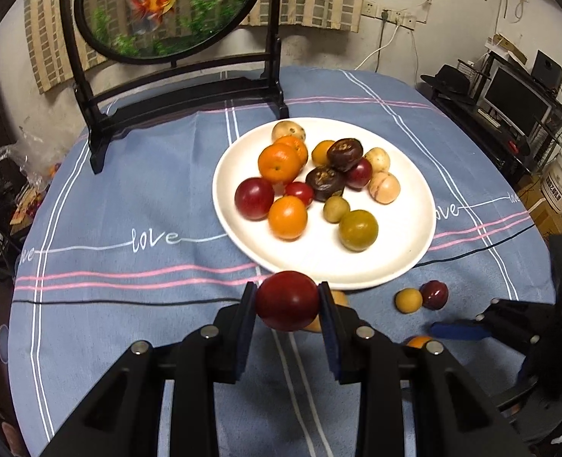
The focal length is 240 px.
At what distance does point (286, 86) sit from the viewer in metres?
0.44

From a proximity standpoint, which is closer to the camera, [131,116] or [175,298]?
[175,298]

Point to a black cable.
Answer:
(477, 248)

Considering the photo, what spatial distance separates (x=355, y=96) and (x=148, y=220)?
0.45 metres

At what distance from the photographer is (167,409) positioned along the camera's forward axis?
137 millimetres

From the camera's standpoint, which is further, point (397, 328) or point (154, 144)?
point (154, 144)

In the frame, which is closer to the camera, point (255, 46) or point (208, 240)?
point (208, 240)

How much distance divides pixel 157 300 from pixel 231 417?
0.12 meters

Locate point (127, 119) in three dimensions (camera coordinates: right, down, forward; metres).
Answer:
(-0.279, -0.195, 0.323)

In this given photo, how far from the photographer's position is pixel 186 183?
273 mm

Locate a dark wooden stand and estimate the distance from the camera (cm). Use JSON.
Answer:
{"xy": [178, 96], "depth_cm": 33.5}

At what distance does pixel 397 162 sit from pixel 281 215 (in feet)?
0.63

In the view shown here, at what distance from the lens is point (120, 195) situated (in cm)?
26.1

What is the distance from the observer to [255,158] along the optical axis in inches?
11.28

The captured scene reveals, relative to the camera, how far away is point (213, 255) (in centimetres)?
22.6

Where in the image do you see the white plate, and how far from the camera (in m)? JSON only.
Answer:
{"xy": [408, 248], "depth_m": 0.216}

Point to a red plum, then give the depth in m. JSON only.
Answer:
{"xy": [287, 305], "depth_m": 0.102}

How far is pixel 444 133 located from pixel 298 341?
48.2 cm

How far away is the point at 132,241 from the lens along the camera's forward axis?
0.22 meters

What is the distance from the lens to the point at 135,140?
332mm

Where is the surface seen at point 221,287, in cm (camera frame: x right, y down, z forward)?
(-5.3, 5.3, 20.2)
